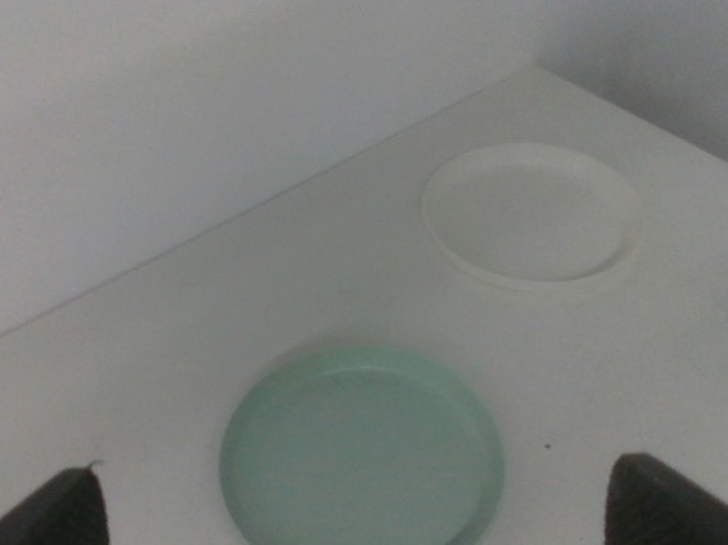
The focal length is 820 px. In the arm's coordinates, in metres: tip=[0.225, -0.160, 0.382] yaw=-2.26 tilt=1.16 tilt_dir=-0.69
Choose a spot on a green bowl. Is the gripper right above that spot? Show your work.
Green bowl: pixel (364, 461)
Where the gripper would land: below the picture
Gap right in the picture ≈ 0.010 m
Gap up in the picture ≈ 0.254 m
Picture right, in the arm's axes = (cos(yaw), sin(yaw)) = (cos(-2.26), sin(-2.26)) = (-0.636, -0.772)
Picture up, in the arm's axes = (-sin(yaw), cos(yaw)) = (0.772, -0.636)
Move = gap right × picture right + gap up × picture up = 0.010 × (-0.636, -0.772) + 0.254 × (0.772, -0.636) = (0.190, -0.169) m
Target = tip + move = (0.225, -0.160) + (0.190, -0.169) = (0.415, -0.329) m
Distance to move = √(0.190² + (-0.169)²) = 0.254 m
Lined up (within 0.02 m)? 0.254 ≥ 0.02, so no
